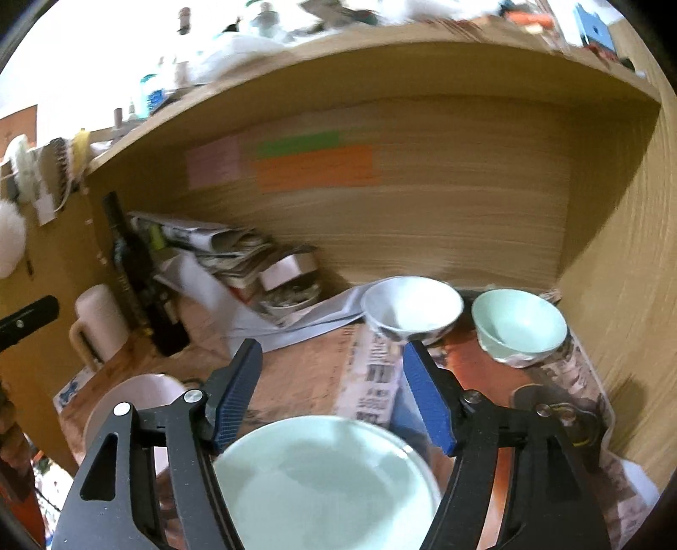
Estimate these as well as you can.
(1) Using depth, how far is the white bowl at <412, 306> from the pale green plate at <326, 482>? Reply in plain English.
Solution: Straight-line distance, the white bowl at <412, 306> to the pale green plate at <326, 482>: 11.1 in.
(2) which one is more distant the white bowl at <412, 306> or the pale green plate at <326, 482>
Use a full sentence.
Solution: Between the pale green plate at <326, 482> and the white bowl at <412, 306>, the one that lies farther from the camera is the white bowl.
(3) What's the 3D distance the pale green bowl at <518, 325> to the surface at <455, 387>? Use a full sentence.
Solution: Taking depth into account, the pale green bowl at <518, 325> and the surface at <455, 387> are 12.9 in apart.
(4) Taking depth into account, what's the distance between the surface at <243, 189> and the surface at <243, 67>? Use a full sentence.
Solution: The straight-line distance between the surface at <243, 189> and the surface at <243, 67> is 11.7 in.
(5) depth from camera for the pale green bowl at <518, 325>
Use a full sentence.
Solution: Along the camera's viewing axis, the pale green bowl at <518, 325> is 12.1 in out.
